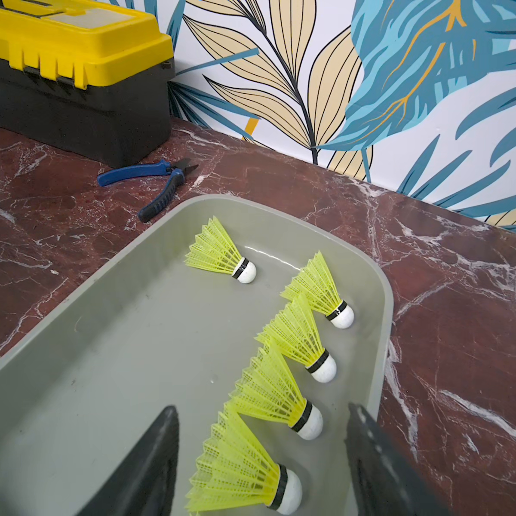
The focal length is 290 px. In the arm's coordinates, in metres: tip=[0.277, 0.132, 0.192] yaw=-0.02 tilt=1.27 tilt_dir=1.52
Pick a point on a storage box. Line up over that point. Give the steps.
Storage box: at (78, 357)
Going straight down, the gripper lands at: (238, 497)
Error right in the image ~ -0.152 m
Error up in the image ~ 0.096 m
Image right, in the arm's axes = (cos(yaw), sin(yaw)) = (cos(-0.02), sin(-0.02)) = (1.000, -0.020)
Image up, in the arm's axes = (-sin(yaw), cos(yaw)) = (0.020, 1.000)
Move = error right * image right + error up * image up = -0.152 * (1.000, -0.020) + 0.096 * (0.020, 1.000) = (-0.150, 0.099) m
New position = tip + move = (0.277, 0.132) + (-0.150, 0.099) = (0.127, 0.231) m
Distance to move = sqrt((-0.150)**2 + 0.099**2) = 0.180 m
Lined up to begin with (within 0.02 m)? 0.180 >= 0.02, so no
